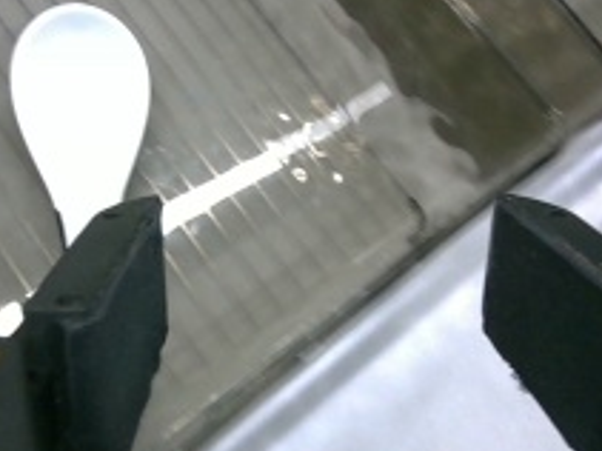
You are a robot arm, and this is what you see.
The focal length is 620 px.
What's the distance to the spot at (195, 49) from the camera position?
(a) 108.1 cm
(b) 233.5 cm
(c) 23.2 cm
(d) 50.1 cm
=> c
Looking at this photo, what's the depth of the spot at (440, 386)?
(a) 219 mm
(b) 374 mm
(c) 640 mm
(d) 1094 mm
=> a
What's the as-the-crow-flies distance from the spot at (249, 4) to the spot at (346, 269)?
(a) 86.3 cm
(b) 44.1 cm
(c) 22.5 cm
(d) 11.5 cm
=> d
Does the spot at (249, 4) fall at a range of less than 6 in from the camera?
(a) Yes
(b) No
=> b
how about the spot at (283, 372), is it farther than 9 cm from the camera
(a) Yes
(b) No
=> a
